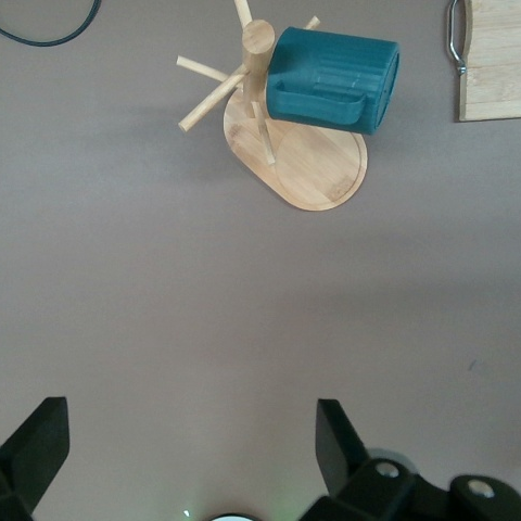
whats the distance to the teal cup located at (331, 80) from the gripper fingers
Measured from the fingertips, the teal cup located at (331, 80) is 29.7 cm away.
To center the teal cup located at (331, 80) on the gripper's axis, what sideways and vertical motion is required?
The sideways and vertical offset from the gripper's axis to the teal cup located at (331, 80) is 10.3 cm right and 19.7 cm up.
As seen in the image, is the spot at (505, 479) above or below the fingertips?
In the image, the spot at (505, 479) is below the fingertips.
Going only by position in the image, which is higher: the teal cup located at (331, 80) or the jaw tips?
In the image, the teal cup located at (331, 80) appears higher than the jaw tips.
